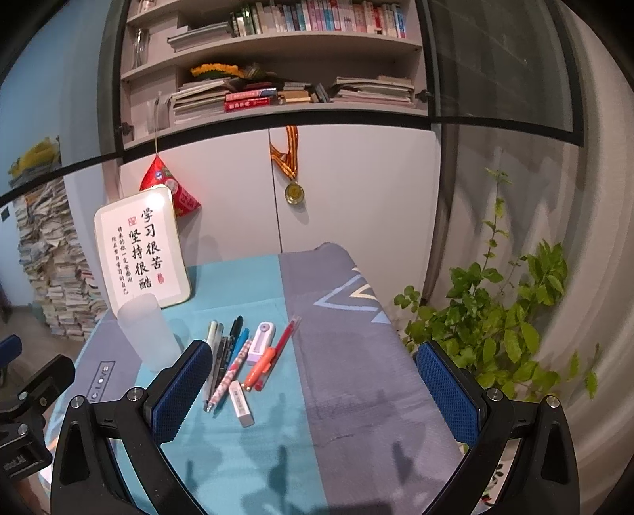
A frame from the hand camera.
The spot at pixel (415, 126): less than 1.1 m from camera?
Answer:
yes
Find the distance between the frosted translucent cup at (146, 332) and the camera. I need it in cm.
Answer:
25.7 cm
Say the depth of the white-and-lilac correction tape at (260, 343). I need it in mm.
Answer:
329 mm
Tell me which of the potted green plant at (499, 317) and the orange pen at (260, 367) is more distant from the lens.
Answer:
the potted green plant
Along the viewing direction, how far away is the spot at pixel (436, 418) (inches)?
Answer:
8.6 in
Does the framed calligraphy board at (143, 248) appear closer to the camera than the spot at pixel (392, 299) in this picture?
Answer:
yes
